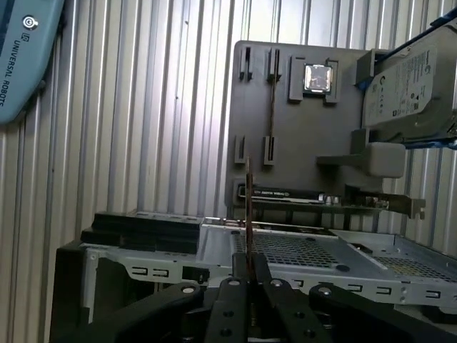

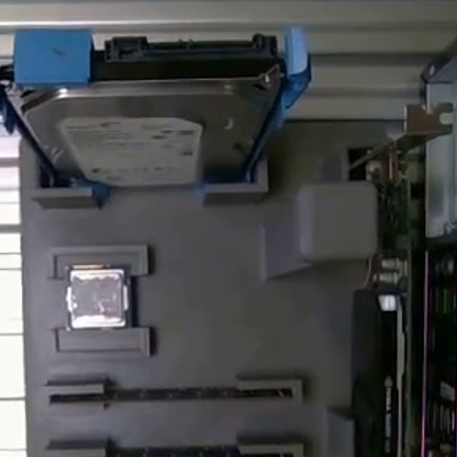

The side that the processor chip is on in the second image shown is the left.
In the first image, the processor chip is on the right.
